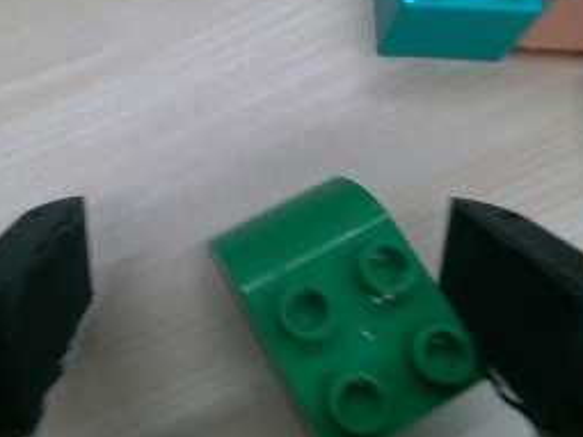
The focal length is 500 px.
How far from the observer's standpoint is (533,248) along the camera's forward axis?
0.077 metres

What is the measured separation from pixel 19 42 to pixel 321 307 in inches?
4.11

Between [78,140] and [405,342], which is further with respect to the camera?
[78,140]

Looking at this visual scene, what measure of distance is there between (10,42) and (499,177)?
128 mm

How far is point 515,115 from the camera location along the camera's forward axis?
0.130m

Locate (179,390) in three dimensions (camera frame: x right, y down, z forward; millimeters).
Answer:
(-23, 35, 101)

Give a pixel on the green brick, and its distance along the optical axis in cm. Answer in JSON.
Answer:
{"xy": [344, 319], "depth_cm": 8.7}

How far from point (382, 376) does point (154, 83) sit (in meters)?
0.086

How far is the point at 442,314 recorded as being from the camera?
0.268 feet

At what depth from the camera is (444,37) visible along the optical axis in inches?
4.88

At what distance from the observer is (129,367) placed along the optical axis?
0.101 meters

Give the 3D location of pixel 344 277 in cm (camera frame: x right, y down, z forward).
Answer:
(0.9, 1.0, 8.8)

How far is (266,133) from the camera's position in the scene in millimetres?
121

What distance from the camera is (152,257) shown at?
0.357ft

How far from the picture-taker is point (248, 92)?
12.4 cm

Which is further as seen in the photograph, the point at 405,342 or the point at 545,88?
the point at 545,88

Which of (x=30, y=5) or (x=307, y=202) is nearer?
(x=307, y=202)

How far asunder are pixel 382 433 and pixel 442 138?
7.2 centimetres
